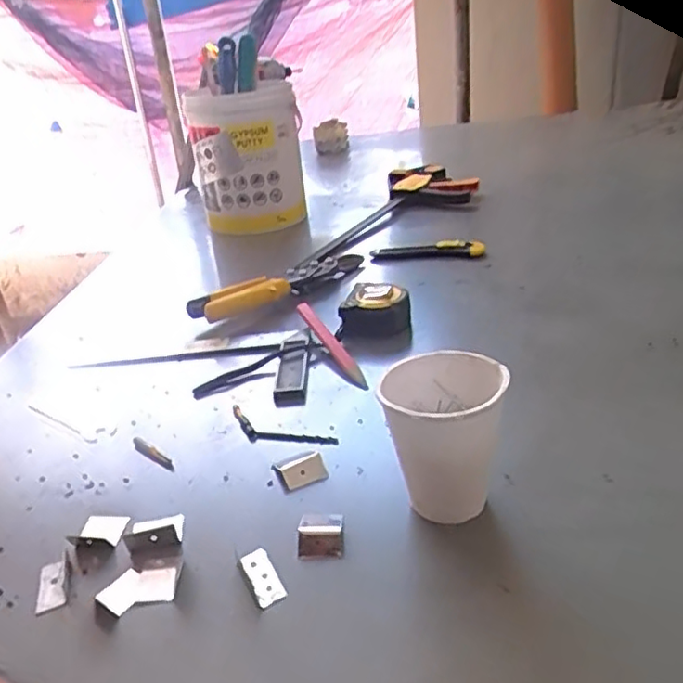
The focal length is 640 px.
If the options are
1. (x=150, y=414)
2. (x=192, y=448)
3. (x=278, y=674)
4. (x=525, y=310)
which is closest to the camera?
(x=278, y=674)

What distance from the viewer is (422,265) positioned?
80.9 cm

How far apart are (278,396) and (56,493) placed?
19.0cm

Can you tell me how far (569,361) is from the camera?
1.845 ft

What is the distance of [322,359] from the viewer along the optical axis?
0.620 metres

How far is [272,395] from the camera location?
1.831 ft

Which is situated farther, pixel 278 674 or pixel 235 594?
pixel 235 594

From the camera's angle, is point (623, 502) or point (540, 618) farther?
point (623, 502)

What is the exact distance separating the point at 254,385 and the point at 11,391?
245 millimetres

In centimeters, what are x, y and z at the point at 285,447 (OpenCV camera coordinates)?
(-4.3, 8.1, 48.7)

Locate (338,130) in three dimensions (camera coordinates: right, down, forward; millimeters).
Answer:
(-8, -542, 1637)

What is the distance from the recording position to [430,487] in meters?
0.399

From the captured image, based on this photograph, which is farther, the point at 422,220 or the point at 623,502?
the point at 422,220

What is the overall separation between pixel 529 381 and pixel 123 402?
0.366 m

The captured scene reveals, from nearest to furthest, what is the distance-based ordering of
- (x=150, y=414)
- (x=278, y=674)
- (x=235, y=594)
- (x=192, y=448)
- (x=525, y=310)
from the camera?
(x=278, y=674) → (x=235, y=594) → (x=192, y=448) → (x=150, y=414) → (x=525, y=310)

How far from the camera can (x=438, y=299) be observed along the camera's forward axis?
75.9cm

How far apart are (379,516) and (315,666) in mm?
116

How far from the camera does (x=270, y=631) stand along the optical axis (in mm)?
347

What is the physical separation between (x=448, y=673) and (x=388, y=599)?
0.055m

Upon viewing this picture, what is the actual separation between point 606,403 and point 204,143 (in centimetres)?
76.3

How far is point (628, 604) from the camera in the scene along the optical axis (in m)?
0.338

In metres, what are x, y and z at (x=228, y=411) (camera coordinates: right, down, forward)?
(-0.097, 0.060, 0.547)

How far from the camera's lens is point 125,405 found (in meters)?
0.582
